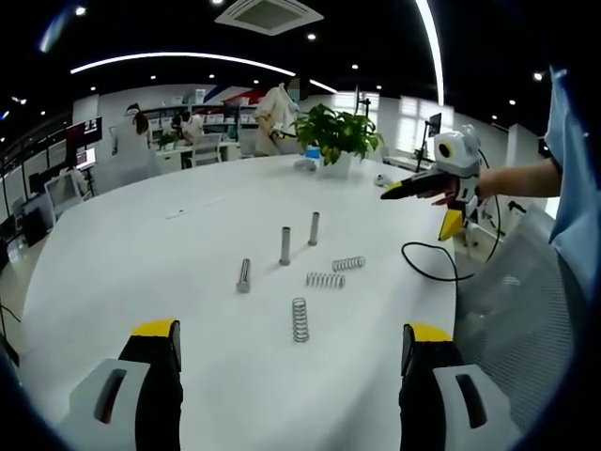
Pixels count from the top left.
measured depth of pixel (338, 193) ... 64.5cm
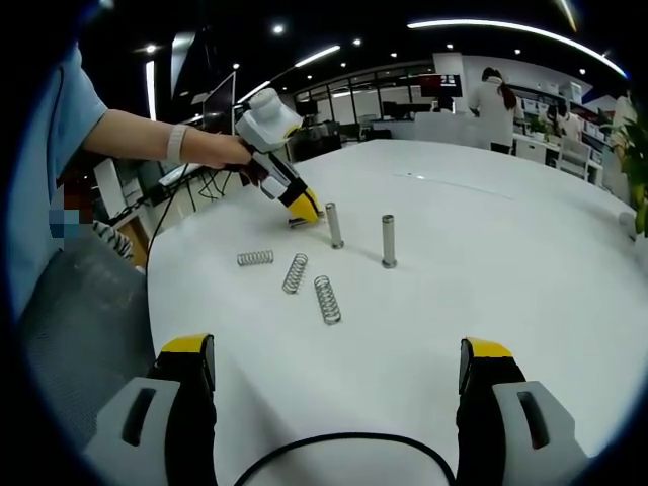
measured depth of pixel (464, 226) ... 26.6cm
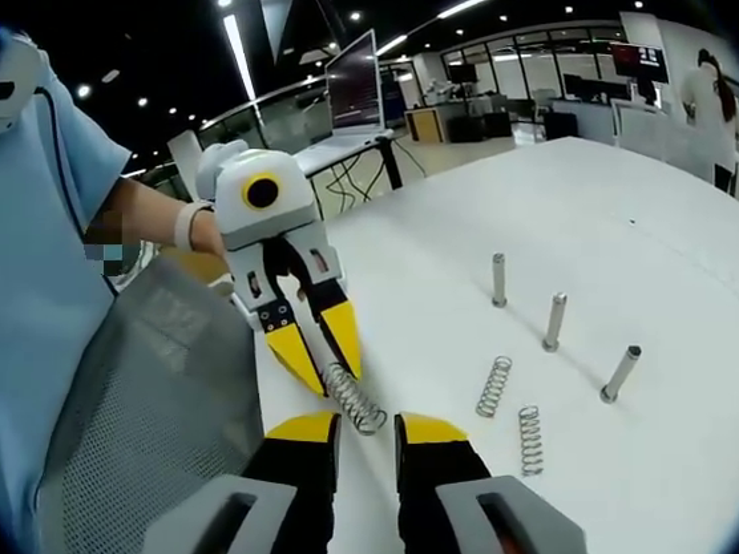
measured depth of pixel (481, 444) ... 16.5cm
